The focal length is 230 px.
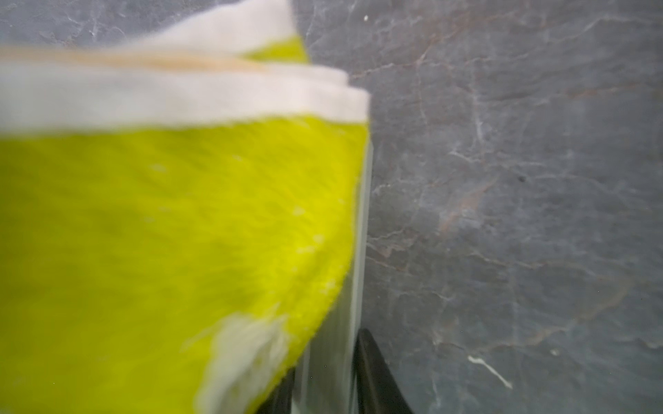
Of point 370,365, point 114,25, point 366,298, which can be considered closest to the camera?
point 370,365

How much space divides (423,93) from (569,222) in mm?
67

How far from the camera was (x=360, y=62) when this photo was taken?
10.4 cm

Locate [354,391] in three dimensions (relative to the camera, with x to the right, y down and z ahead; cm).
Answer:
(1.0, 6.1, 8.3)

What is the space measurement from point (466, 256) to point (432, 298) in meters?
0.020

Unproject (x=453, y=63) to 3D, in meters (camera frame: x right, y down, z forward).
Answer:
(0.051, -0.054, 0.093)

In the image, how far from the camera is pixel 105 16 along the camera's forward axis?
0.530 ft

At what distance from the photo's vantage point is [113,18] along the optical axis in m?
0.159

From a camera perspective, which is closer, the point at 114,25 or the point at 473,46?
the point at 473,46

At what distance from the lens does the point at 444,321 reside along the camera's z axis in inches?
3.47

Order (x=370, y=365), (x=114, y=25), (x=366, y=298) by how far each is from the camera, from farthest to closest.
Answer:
1. (x=114, y=25)
2. (x=366, y=298)
3. (x=370, y=365)

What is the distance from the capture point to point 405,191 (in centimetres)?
9.5

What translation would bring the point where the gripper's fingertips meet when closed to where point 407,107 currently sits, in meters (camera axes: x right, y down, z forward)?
(0.034, -0.089, 0.002)

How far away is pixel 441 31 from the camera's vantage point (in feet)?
0.311

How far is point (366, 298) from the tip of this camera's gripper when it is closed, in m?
0.022

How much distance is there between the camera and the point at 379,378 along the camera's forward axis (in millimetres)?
68

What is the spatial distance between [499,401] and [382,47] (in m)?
0.136

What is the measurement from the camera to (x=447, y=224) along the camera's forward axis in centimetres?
9.0

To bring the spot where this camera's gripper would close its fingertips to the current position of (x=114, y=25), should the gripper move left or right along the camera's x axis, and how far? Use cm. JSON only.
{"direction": "left", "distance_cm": 14.5}

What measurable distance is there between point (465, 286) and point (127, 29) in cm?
24.0

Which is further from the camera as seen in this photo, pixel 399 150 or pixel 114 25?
pixel 114 25

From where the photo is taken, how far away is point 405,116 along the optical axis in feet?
0.318

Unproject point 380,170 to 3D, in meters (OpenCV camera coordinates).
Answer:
(0.023, -0.014, 0.098)

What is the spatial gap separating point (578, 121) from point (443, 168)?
0.147 feet

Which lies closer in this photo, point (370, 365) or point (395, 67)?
point (370, 365)

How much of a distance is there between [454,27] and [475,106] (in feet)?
0.105
